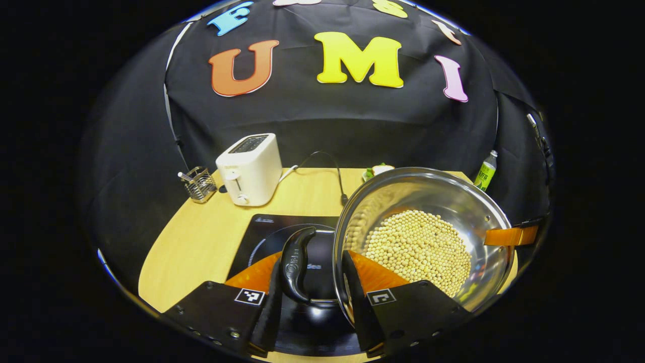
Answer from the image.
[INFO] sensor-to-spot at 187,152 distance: 562 millimetres
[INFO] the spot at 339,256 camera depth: 112 millimetres
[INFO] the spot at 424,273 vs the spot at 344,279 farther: the spot at 424,273
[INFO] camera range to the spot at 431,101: 449 millimetres
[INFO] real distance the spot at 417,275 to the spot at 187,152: 921 millimetres
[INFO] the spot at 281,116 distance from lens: 517 millimetres
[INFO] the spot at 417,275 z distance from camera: 133 millimetres
